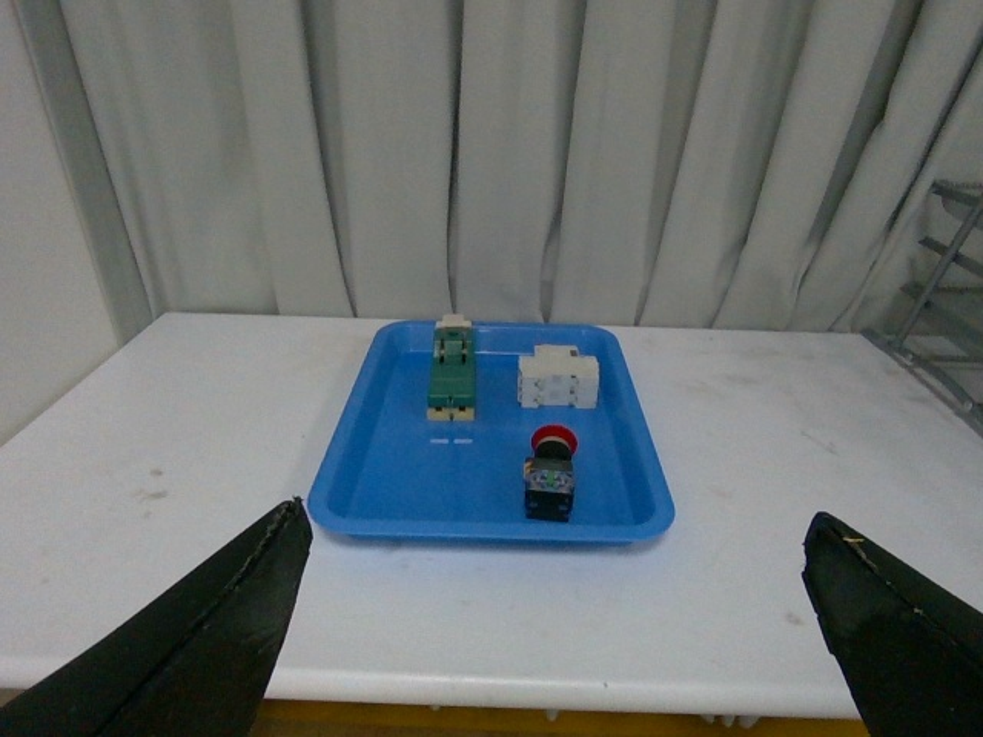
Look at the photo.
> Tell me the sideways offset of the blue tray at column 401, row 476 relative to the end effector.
82mm to the left, more or less.
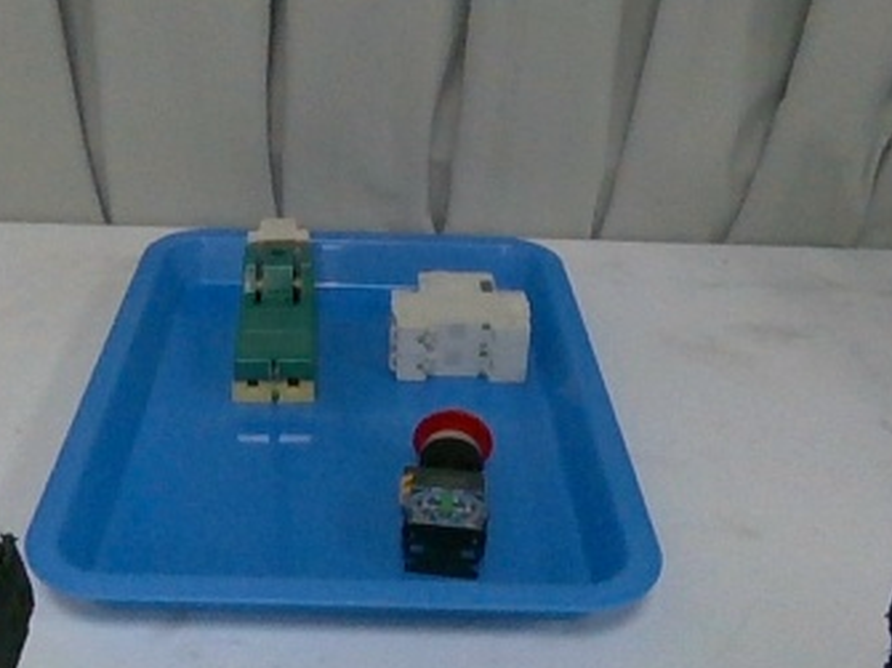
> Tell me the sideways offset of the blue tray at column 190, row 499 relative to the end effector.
82mm to the left, more or less.
